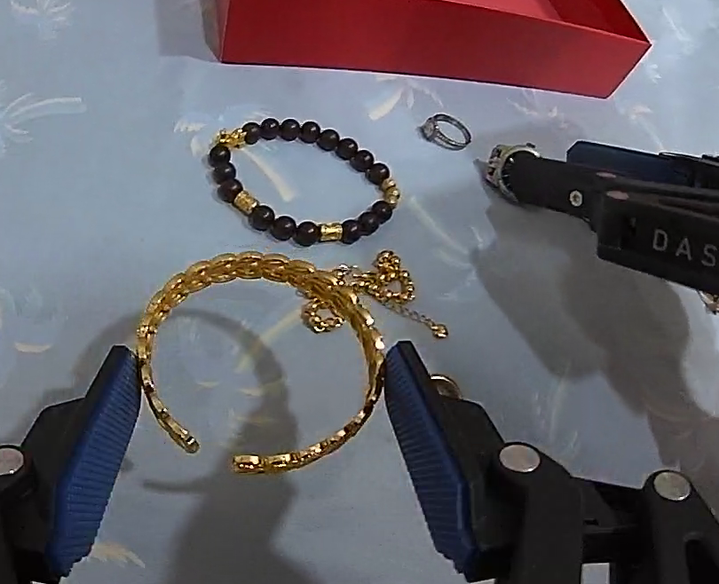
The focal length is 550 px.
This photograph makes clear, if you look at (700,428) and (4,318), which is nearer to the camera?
(4,318)

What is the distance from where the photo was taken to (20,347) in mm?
138

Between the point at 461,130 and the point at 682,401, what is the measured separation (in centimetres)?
16.1

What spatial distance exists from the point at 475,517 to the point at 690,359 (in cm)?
20.3

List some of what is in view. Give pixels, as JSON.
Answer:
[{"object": "gold cuff bangle", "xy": [258, 354]}, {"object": "small gold hoop", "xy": [446, 387]}, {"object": "black bead bracelet", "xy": [303, 190]}]

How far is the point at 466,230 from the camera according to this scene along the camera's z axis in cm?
21.4

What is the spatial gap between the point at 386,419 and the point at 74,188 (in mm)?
130

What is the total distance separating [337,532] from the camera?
14.5 centimetres

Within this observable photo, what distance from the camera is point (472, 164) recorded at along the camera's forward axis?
0.234 m

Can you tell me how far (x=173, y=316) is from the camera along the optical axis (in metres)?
0.160

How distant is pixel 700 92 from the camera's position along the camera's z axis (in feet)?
1.160

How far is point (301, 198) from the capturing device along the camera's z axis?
0.196 metres

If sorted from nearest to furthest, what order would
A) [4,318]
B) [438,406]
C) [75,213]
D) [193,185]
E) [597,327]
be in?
1. [438,406]
2. [4,318]
3. [75,213]
4. [193,185]
5. [597,327]

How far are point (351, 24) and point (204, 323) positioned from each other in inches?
5.60

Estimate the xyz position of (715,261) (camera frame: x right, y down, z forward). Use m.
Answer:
(0.093, -0.004, 0.120)

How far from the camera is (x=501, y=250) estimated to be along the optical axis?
0.214 m

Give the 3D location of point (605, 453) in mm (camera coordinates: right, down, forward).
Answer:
(93, 62, 183)

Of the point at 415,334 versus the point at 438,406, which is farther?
the point at 415,334
